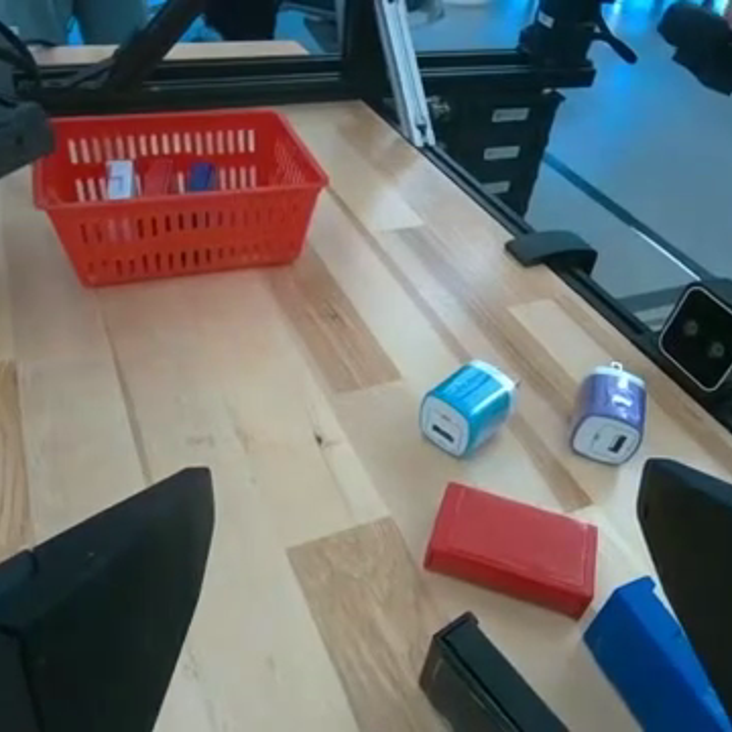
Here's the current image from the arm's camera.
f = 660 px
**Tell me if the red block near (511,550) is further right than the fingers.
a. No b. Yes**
b.

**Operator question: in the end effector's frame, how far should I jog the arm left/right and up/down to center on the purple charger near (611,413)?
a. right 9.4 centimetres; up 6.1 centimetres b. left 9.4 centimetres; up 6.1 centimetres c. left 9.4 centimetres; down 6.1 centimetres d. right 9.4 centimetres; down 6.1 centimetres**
d.

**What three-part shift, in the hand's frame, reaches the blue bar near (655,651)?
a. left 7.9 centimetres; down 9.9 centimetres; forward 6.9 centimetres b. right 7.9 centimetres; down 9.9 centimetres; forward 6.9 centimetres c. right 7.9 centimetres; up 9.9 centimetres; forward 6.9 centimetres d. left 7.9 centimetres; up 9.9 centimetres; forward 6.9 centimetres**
b.

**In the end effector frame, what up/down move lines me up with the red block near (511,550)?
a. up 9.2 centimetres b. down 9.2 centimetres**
b.

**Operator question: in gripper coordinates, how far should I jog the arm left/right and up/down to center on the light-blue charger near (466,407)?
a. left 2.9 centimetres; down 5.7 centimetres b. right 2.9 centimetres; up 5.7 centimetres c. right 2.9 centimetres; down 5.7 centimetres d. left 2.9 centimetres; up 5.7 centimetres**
c.

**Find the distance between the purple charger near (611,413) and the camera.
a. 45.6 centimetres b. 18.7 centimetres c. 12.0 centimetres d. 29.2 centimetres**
d.

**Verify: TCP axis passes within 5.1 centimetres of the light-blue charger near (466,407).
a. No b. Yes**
a.

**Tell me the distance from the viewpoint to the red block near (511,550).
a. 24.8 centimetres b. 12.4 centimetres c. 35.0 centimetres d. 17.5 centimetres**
a.

